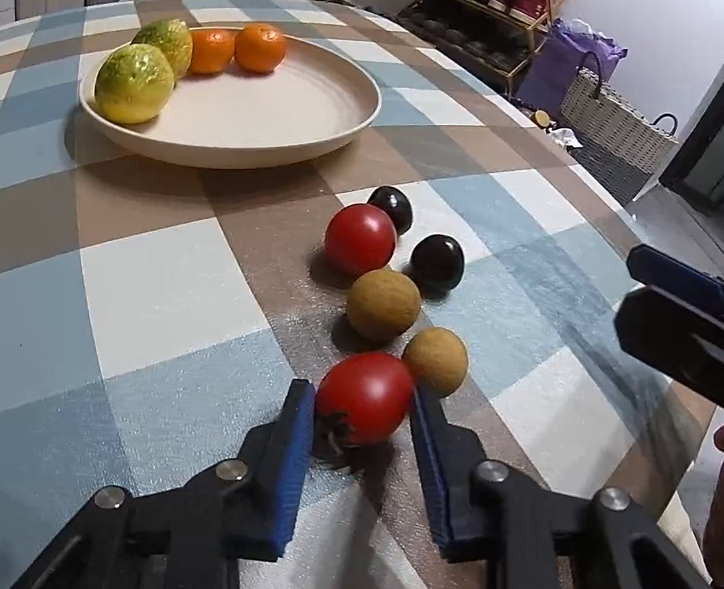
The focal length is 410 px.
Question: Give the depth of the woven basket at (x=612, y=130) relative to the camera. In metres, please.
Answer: 0.963 meters

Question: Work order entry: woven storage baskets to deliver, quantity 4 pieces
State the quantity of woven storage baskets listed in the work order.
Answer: The work order lists 4 pieces.

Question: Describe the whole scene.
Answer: A black gripper is closing around a red tomato on a table with a blue, brown and white checked covering. Another red tomato, two round tan fruits and two small dark fruits lie nearby, and a cream plate behind them holds two green-yellow fruits and two orange ones. In the background there are a shelf rack, a purple bag and a woven basket on the floor.

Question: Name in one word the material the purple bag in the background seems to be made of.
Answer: Plastic

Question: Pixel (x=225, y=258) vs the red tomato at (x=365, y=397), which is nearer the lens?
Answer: the red tomato at (x=365, y=397)

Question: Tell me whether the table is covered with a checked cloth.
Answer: Yes, the table has a checked covering on it.

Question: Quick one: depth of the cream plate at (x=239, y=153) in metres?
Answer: 0.187 meters

